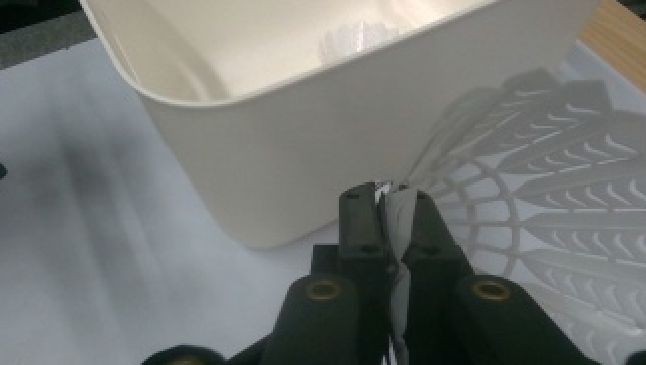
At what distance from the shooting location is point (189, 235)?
283 millimetres

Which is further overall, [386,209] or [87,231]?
[87,231]

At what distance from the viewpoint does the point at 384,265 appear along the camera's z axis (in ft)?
0.257

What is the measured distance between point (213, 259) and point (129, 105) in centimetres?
14.9

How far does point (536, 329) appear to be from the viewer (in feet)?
0.194

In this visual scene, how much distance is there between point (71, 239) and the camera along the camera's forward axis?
28.5 centimetres

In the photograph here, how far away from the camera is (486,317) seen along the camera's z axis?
62mm

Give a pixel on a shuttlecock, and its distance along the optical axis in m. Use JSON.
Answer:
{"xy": [556, 207], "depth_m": 0.153}

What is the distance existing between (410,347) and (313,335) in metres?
0.024

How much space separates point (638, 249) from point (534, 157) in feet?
0.144

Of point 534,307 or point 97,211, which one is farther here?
point 97,211

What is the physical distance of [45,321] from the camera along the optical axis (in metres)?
0.258

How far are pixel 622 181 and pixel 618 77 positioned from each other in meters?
0.265

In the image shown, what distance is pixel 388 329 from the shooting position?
3.14 inches

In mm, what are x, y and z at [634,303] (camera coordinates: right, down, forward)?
(100, 39, 134)

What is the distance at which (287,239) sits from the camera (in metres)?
0.264

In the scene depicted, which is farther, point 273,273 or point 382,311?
point 273,273

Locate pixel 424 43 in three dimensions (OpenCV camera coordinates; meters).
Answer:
(0.039, -0.053, 0.166)
